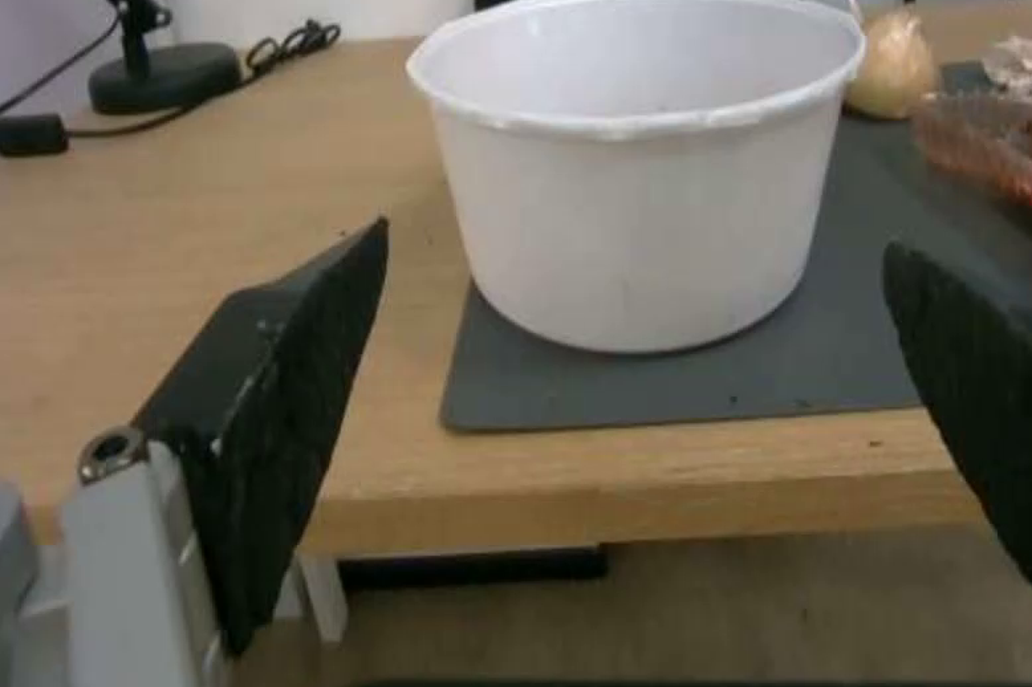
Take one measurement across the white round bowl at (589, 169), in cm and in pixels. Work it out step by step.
Actual span ≈ 17.0 cm
Endpoints: (446, 169), (825, 169)
Span in pixels = 825 − 446 = 379 px
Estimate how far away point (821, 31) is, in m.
0.348
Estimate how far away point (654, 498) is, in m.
0.245
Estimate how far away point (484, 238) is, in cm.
29.8
